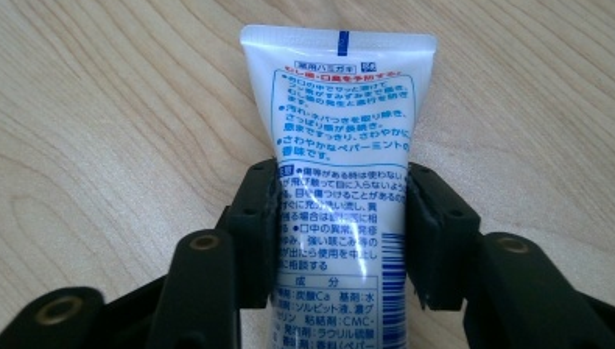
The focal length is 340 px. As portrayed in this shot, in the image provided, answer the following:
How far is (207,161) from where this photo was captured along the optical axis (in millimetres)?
118

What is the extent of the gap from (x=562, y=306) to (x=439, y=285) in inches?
0.98

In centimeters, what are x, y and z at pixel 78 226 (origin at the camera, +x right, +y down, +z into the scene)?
(-7.8, 1.8, 11.5)

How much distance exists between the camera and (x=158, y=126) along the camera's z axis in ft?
0.393

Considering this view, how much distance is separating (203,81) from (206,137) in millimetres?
21

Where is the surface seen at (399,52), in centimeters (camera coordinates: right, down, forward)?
(2.6, -3.5, 9.7)

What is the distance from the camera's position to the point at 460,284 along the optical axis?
7.4 cm

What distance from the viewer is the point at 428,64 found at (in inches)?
3.82

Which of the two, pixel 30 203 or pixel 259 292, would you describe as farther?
pixel 30 203

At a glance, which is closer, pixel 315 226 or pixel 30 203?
pixel 315 226

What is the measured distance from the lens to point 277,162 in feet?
0.291

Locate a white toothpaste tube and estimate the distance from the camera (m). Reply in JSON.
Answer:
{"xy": [343, 112], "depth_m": 0.089}

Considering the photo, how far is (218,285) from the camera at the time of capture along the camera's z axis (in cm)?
5.7

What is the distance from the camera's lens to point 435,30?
0.123 metres

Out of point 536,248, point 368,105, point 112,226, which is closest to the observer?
point 536,248

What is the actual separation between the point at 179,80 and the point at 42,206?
0.064 m

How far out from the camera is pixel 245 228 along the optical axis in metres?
0.070

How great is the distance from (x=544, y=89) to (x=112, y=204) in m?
0.156
